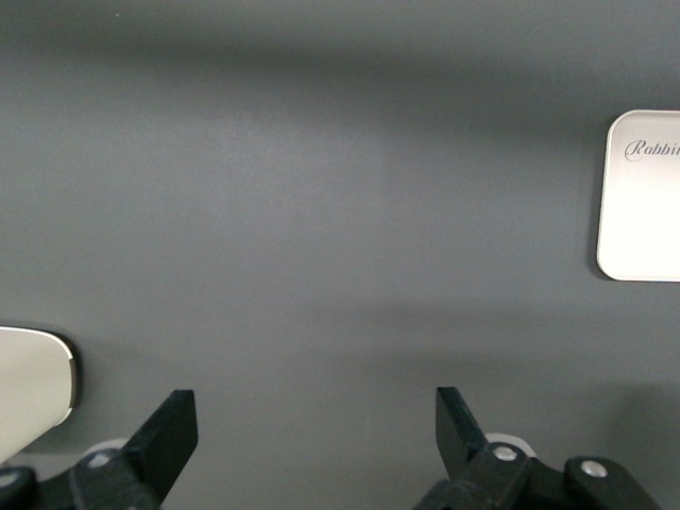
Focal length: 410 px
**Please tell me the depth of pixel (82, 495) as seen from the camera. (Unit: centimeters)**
9.3 cm

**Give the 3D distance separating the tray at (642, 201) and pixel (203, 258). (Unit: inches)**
23.4 in

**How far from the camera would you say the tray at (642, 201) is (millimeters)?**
545 mm

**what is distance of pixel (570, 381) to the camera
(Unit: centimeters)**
57.4 cm

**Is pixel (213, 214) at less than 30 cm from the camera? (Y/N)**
N

